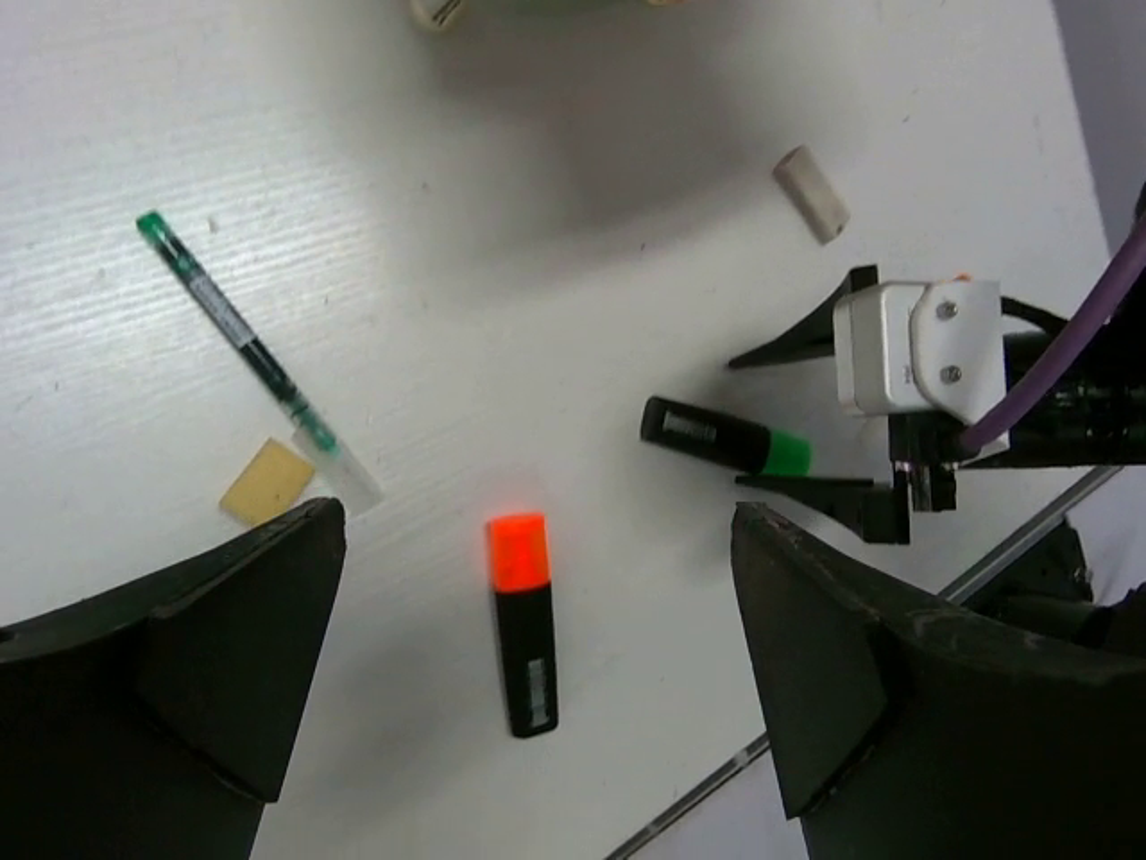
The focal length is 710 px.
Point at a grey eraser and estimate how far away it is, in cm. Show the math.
Position in the image: (812, 194)
Edges: (785, 154), (838, 235)
Span in pixels = √((838 − 785)² + (235 − 154)²) = 97 px
Real span ≈ 5.6 cm
Distance from the camera = focal length × real span ÷ span in pixels = 710 × 5.6 ÷ 97 = 41.0 cm
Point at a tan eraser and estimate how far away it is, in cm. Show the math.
Position in the image: (265, 484)
Edges: (240, 522), (294, 453)
Span in pixels = √((294 − 240)² + (522 − 453)²) = 88 px
Real span ≈ 3.4 cm
Distance from the camera = focal length × real span ÷ span in pixels = 710 × 3.4 ÷ 88 = 27.4 cm
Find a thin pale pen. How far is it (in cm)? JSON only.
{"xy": [239, 335], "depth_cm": 27.7}
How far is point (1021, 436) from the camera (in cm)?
27.6
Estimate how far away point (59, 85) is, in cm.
25.5
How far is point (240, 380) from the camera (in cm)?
28.3
